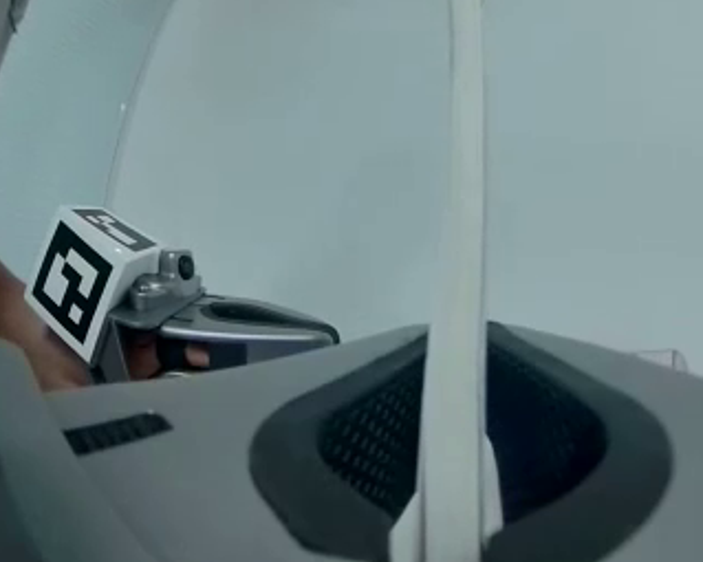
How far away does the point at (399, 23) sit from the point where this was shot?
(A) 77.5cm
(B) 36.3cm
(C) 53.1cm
(A)
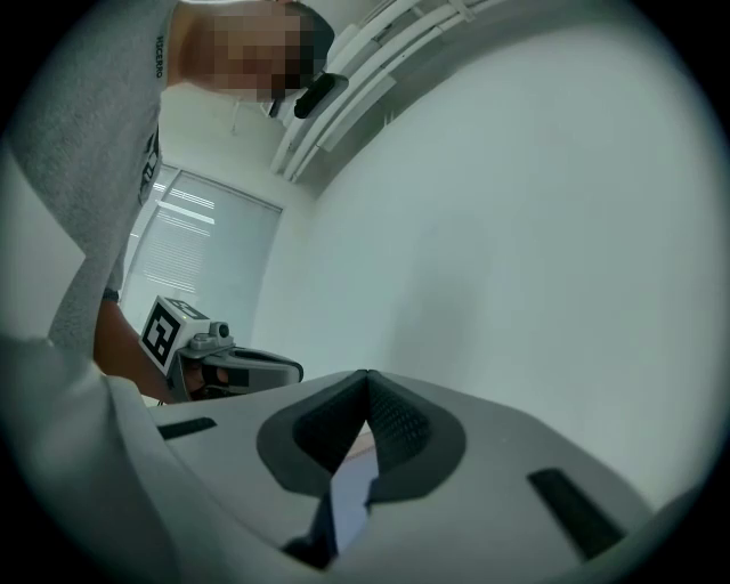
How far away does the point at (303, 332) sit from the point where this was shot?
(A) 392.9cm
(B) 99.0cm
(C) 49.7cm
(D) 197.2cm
(B)
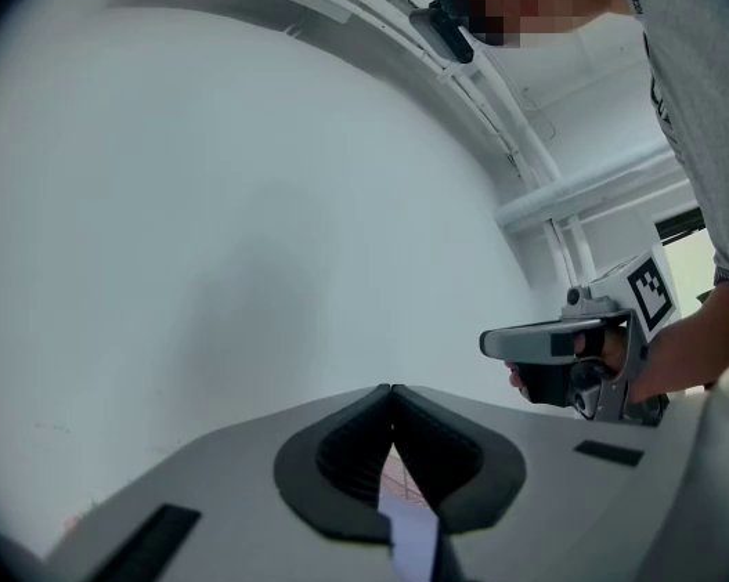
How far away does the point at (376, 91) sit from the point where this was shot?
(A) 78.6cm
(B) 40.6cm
(A)
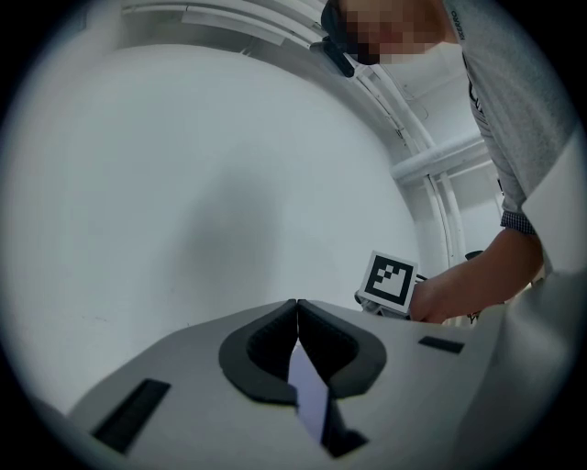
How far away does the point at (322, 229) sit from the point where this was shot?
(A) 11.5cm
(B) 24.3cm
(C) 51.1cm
(C)
